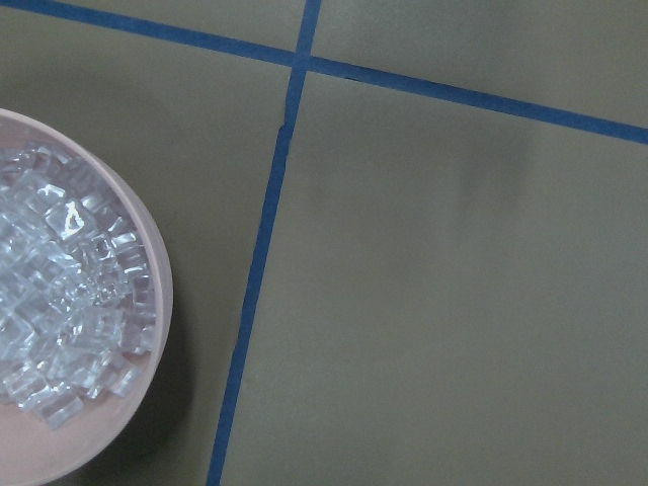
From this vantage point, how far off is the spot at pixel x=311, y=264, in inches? 12.9 in
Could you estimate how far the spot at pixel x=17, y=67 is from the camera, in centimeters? 32.0 cm
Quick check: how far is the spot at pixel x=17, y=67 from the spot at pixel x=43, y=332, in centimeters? 18.4 cm
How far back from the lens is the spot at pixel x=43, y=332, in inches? 10.9 in
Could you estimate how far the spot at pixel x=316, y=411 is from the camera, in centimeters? 33.8 cm
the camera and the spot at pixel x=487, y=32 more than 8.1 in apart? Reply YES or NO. YES
